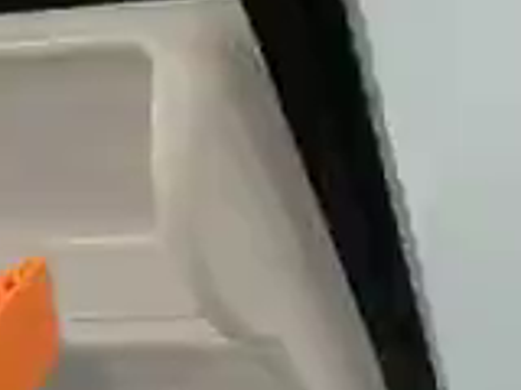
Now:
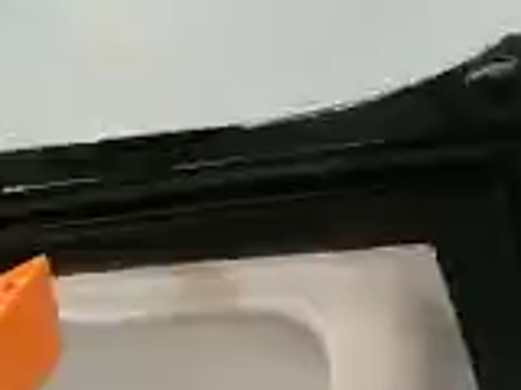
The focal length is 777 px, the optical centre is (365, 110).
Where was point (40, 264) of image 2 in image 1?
moved
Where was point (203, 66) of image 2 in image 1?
out of view
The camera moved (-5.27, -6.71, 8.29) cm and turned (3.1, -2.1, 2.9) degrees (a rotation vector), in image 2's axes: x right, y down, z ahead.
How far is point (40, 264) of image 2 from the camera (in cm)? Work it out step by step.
Match in image 1: it moved, so can't triangulate
Depth by eye ≈ 17.4 cm
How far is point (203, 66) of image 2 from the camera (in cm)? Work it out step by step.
Match in image 1: out of view, so can't triangulate
Depth by eye ≈ 165.1 cm
